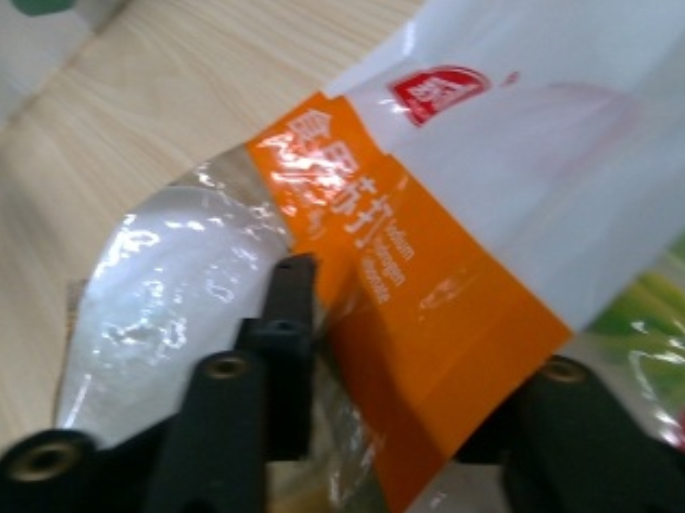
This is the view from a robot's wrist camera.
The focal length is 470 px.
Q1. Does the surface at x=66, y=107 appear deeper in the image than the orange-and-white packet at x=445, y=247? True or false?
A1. True.

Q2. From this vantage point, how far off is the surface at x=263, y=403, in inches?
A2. 2.4 inches.

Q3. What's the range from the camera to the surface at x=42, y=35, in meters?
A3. 0.252 meters.

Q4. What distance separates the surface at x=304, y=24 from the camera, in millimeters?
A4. 214 millimeters.

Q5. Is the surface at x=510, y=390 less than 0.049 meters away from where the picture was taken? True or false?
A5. False.

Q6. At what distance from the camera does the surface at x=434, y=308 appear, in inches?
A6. 3.0 inches.

